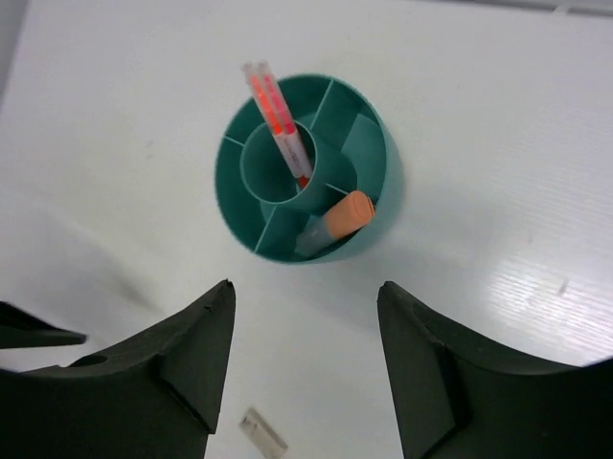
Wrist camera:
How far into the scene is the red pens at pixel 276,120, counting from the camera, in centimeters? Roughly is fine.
26 cm
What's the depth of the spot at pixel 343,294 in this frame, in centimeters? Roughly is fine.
37 cm
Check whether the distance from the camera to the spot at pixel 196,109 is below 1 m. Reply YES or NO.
YES
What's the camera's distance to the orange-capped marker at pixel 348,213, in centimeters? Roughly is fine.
25 cm
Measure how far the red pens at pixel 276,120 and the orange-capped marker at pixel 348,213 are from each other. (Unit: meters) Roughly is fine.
0.08 m
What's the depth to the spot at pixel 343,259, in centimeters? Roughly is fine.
37 cm
